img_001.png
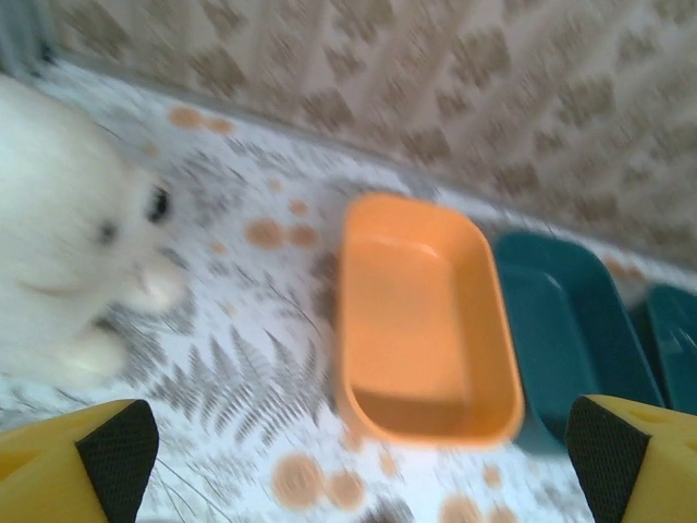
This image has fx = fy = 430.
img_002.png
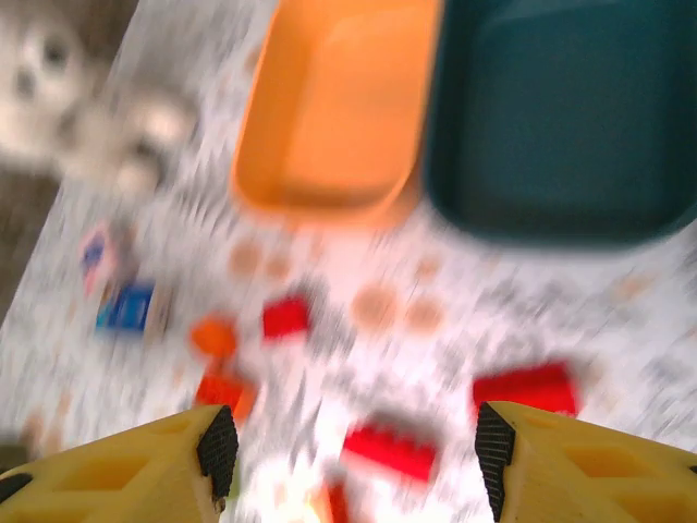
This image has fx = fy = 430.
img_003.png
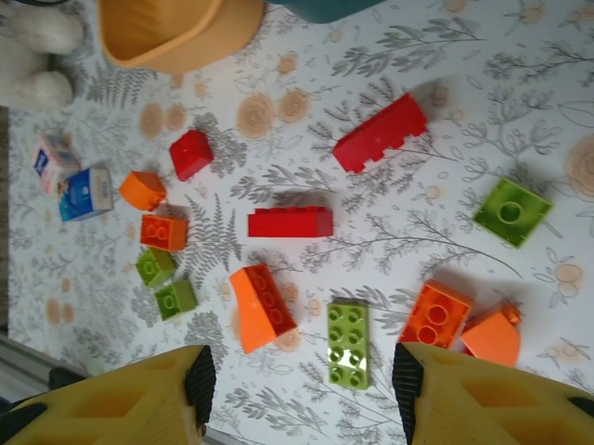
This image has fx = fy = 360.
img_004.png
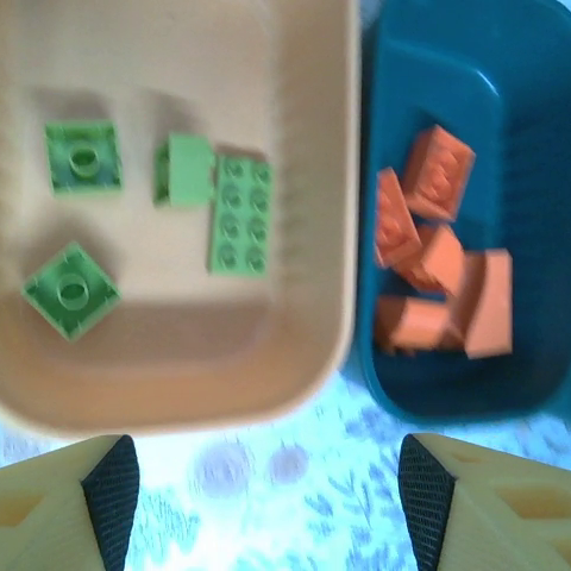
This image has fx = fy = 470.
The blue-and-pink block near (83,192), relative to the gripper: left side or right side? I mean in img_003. The answer is left.
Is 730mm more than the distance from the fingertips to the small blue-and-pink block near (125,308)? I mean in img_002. Yep
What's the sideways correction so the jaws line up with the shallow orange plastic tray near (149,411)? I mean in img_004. Best guess: 50mm left.
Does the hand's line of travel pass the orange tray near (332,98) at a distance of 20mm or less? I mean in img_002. Nope
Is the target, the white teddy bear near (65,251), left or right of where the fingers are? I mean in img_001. The answer is left.
